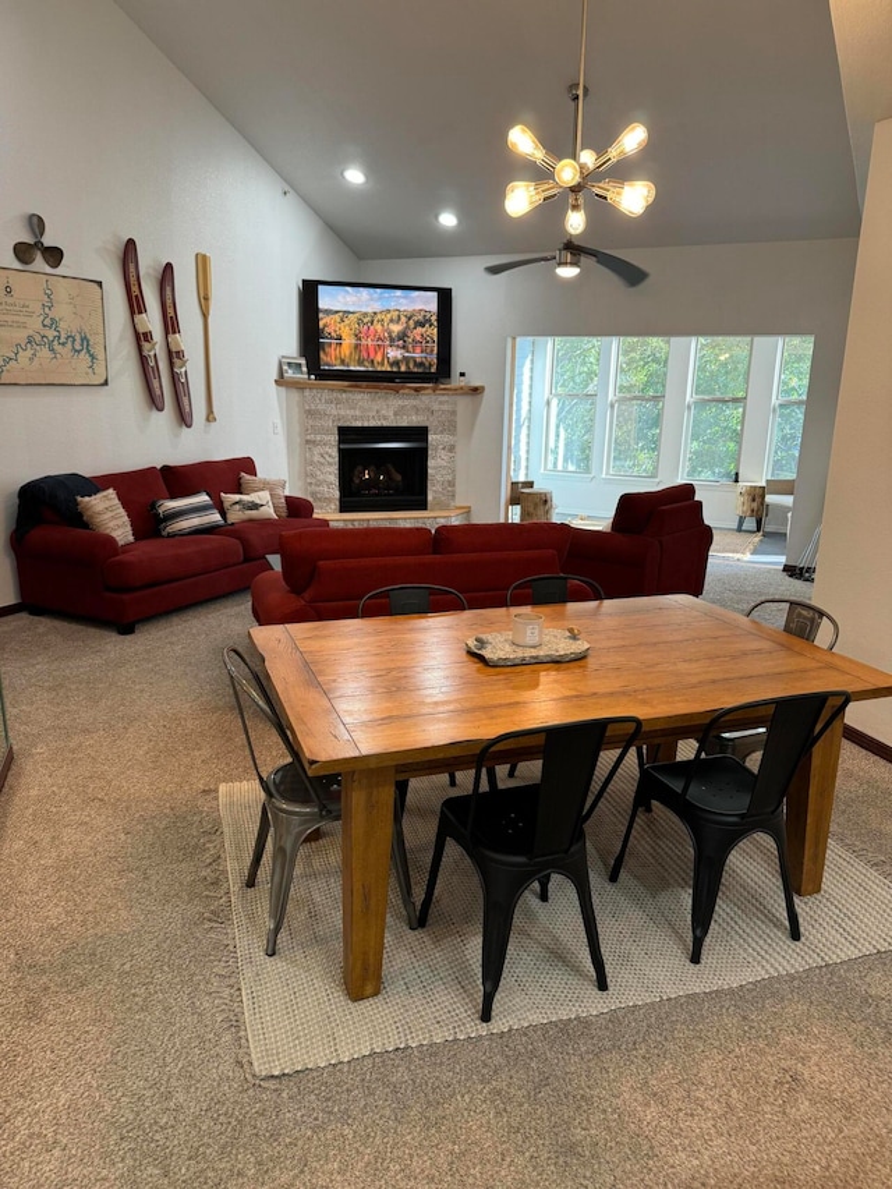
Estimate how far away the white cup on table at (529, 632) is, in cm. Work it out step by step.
Edge pixels: (528, 612), (528, 648)
True size ≈ 11.4 cm
Size in pixels = 648 - 612 = 36 px
Focal length ≈ 780 px
Depth = focal length · true size / size in pixels = 780 · 11.4 / 36 = 247.0 cm
